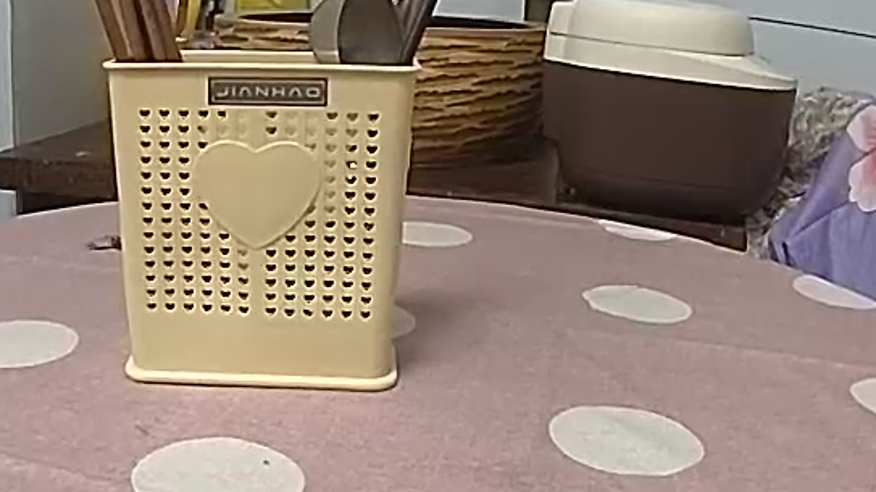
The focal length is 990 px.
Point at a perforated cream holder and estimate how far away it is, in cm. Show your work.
Location: (260, 173)
Opposite edges: (246, 384), (262, 55)
Size in pixels = sqrt((262 - 246)**2 + (384 - 55)**2) = 329 px
Physical size ~ 15.8 cm
Depth = focal length * physical size / size in pixels = 990 * 15.8 / 329 = 47.5 cm
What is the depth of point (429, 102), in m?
0.942
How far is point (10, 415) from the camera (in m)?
0.441
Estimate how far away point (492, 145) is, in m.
1.008
